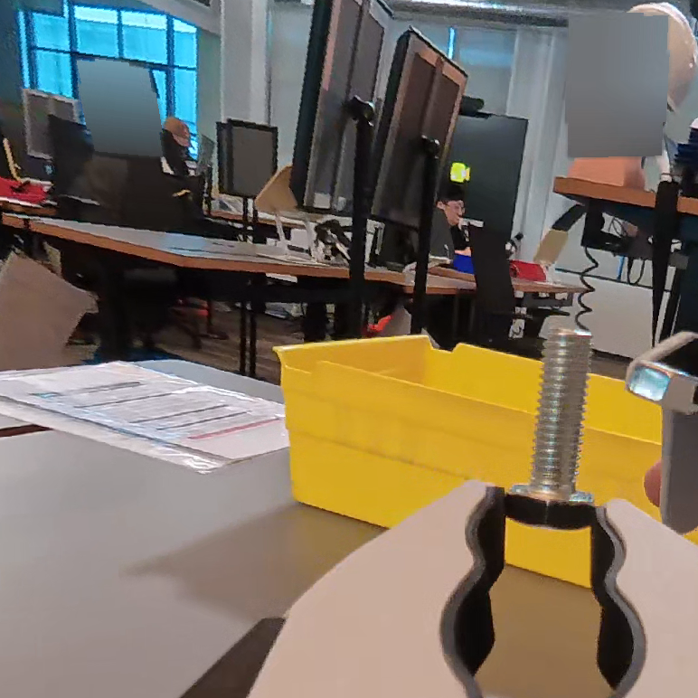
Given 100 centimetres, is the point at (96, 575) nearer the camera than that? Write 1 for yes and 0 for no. 1
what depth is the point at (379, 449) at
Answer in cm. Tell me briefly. 47.2 centimetres or so.
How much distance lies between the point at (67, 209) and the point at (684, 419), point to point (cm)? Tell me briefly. Looks like 360.8 centimetres.
